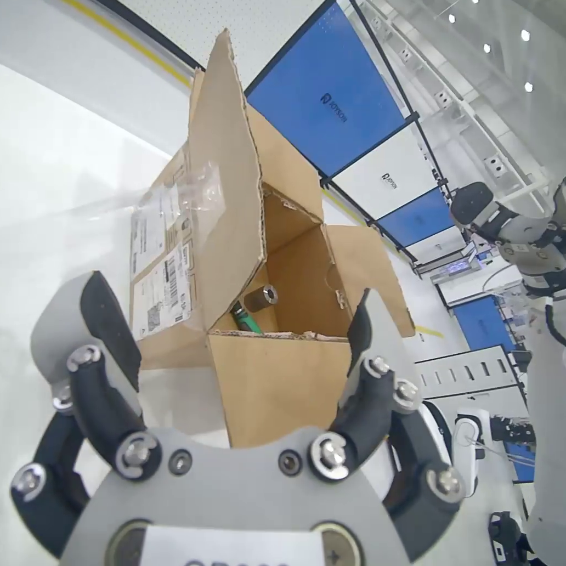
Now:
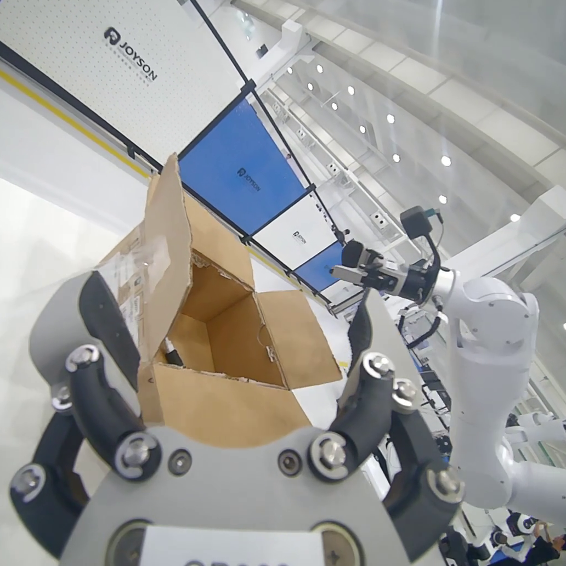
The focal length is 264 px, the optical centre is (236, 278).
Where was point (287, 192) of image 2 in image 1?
[381, 124]
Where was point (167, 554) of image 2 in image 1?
on the gripper
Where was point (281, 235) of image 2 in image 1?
[366, 177]
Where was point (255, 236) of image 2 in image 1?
[335, 178]
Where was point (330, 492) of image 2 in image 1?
on the gripper
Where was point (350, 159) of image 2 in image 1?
[467, 86]
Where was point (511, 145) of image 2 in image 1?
out of view
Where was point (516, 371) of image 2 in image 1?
out of view
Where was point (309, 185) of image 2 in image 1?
[410, 113]
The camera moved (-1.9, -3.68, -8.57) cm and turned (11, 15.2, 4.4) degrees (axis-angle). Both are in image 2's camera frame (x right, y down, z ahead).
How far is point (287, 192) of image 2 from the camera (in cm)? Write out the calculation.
In image 1: (381, 124)
Lens distortion: small
Corrected for the turn = (381, 124) rotated by (-11, -15.2, -4.4) degrees = (284, 190)
Parallax in x = 284 - 287 = -3 px, too small to triangulate
Depth: about 310.6 cm
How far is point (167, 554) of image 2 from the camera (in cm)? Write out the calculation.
In image 1: it moves with the camera, so can't triangulate
Depth: about 4.3 cm
